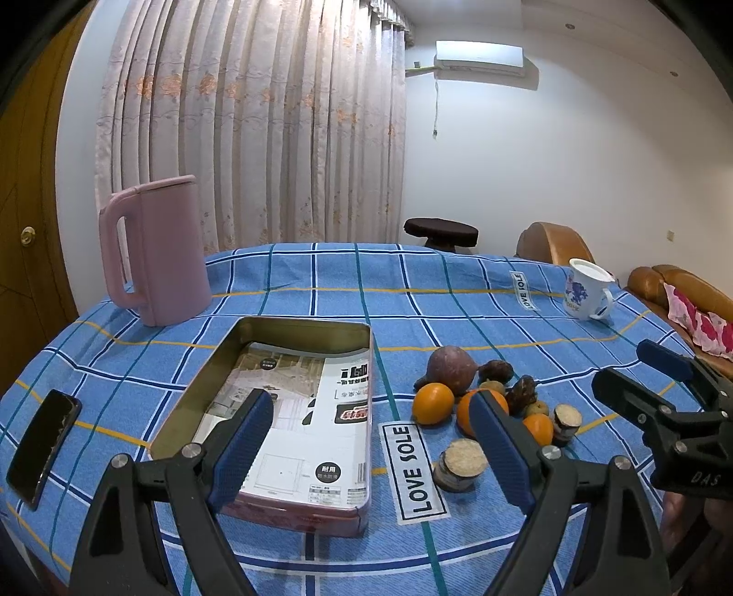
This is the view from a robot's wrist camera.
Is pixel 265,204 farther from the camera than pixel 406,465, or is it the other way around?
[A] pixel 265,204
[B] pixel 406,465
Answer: A
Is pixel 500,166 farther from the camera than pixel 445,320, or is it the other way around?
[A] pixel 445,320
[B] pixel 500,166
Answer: B
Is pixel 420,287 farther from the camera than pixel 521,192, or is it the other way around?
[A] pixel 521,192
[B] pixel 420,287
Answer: A
